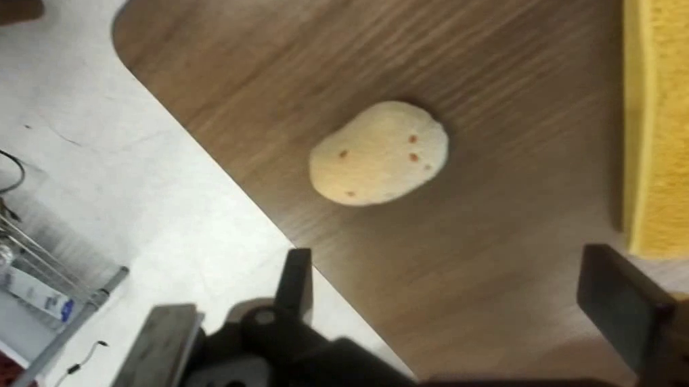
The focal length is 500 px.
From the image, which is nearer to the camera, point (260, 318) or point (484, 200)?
point (260, 318)

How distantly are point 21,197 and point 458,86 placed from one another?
1.352 meters

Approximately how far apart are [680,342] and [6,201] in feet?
4.902

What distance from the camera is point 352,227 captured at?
0.258 metres

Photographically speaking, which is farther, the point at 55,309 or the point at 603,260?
the point at 55,309

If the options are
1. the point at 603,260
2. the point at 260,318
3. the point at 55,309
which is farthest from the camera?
the point at 55,309

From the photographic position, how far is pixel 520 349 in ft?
0.890

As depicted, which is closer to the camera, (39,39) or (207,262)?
(39,39)

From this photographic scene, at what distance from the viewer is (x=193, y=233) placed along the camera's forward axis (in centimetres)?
120.9

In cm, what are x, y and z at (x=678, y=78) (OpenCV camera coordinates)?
(12.6, -4.4, 18.5)

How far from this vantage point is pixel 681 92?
7.34 inches

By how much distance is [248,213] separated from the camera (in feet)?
3.755

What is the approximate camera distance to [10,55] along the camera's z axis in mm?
1075

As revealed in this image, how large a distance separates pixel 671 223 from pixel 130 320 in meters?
1.423

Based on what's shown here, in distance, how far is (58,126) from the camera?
1.145 metres

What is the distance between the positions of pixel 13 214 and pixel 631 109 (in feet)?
4.756

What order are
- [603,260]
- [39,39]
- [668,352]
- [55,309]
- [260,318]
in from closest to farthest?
[668,352], [260,318], [603,260], [39,39], [55,309]

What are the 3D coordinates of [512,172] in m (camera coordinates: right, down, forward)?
(0.078, -0.010, 0.227)

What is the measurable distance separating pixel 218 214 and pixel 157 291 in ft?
1.089

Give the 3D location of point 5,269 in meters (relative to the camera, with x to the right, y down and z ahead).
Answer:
(-0.804, 0.182, 1.207)

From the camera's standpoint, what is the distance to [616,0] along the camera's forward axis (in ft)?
0.614

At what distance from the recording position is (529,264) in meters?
0.247
